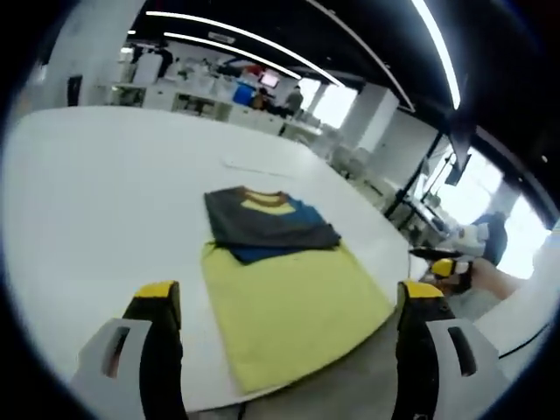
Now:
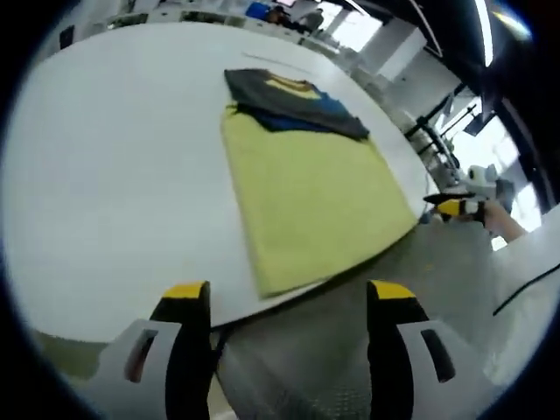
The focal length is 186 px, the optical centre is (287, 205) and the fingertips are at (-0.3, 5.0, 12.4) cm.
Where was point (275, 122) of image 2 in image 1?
[248, 254]
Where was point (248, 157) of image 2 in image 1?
[225, 295]
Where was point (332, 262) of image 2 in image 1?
[302, 366]
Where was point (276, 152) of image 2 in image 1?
[251, 286]
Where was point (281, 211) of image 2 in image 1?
[255, 336]
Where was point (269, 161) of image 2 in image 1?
[243, 296]
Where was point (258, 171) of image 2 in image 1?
[234, 307]
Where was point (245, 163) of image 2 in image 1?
[223, 300]
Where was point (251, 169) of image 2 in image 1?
[228, 305]
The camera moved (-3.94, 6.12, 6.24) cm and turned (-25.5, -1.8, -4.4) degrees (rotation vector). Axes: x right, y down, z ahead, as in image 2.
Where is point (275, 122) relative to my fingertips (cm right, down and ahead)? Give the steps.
Match in image 1: (248, 254)
Lens distortion: too large to triangulate
Depth by eye ≈ 25.7 cm
Right of the camera ≈ -1.8 cm
Down from the camera ≈ -12.4 cm
Offset = (right, down, depth) - fingertips = (-1.8, -12.4, 25.7) - (-0.3, 5.0, 12.4) = (-1.5, -17.4, 13.3) cm
Between the fingers? no
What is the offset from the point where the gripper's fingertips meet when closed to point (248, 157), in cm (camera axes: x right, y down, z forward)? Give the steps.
Match in image 1: (225, 295)
Lens distortion: too large to triangulate
Depth by eye ≈ 19.8 cm
Right of the camera ≈ -4.3 cm
Down from the camera ≈ -5.3 cm
Offset = (right, down, depth) - fingertips = (-4.3, -5.3, 19.8) - (-0.3, 5.0, 12.4) = (-4.0, -10.3, 7.4) cm
Between the fingers? no
